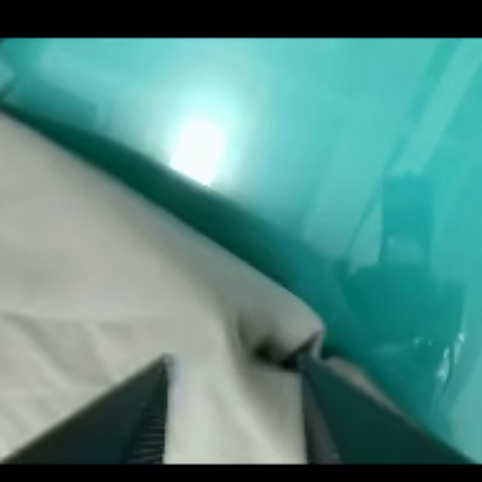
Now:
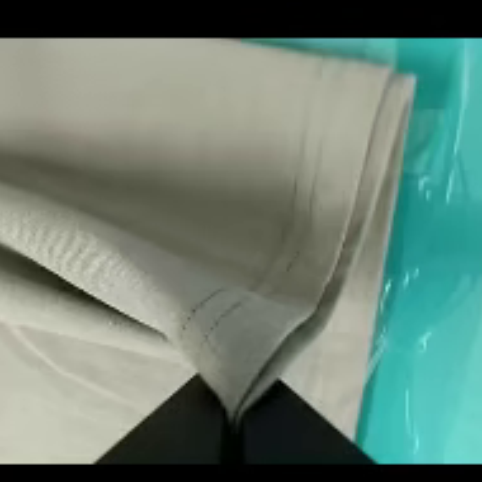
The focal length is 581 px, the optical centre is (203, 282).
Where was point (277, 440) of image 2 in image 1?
on the gripper
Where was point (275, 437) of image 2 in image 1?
on the gripper
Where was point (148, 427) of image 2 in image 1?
on the gripper
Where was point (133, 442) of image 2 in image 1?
on the gripper
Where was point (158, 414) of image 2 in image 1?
on the gripper
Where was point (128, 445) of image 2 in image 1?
on the gripper
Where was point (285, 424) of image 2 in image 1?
on the gripper
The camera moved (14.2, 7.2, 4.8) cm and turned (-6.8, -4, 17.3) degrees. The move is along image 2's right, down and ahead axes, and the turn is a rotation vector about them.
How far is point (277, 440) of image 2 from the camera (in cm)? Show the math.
Same point in image 1: it moves with the camera, so can't triangulate
Depth ≈ 11.4 cm
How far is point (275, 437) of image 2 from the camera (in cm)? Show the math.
Same point in image 1: it moves with the camera, so can't triangulate
Depth ≈ 11.4 cm
